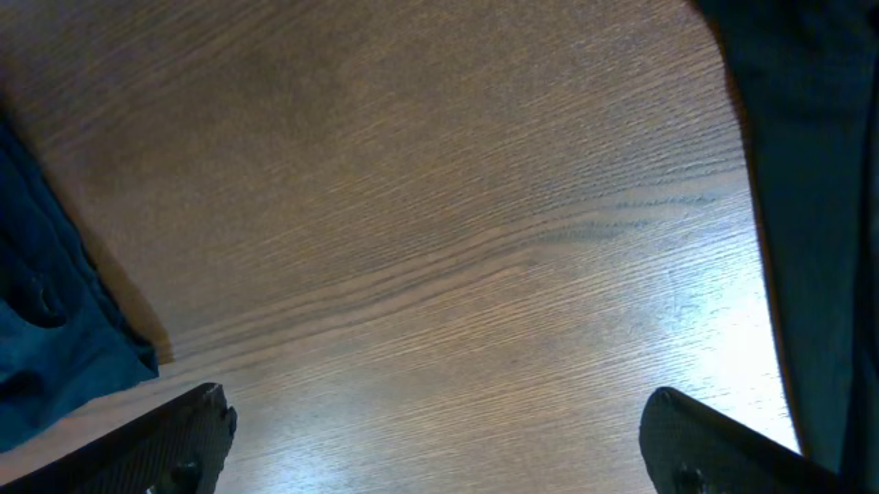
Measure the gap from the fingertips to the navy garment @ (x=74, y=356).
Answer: 13.5 inches
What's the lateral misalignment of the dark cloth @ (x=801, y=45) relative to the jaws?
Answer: Right: 6.4 inches
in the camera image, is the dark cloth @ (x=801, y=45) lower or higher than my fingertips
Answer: Higher
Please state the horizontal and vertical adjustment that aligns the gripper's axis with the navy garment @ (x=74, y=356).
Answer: Left: 10.2 inches / down: 5.2 inches
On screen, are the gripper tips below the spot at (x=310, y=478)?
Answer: Nope
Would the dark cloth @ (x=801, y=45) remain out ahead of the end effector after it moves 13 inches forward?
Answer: Nope
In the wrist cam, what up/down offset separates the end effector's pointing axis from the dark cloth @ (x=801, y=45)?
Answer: Up: 2.8 inches
